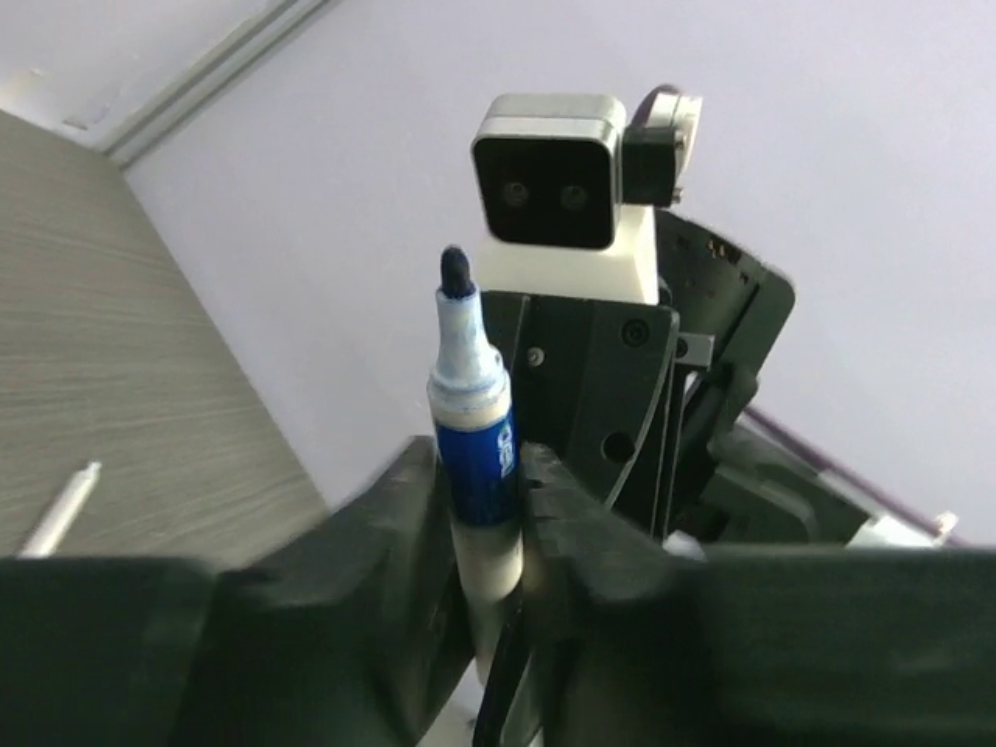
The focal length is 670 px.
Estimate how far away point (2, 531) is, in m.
0.34
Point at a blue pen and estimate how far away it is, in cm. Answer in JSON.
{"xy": [467, 377], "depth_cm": 10.7}
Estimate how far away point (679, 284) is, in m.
0.26
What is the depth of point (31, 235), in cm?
51.6
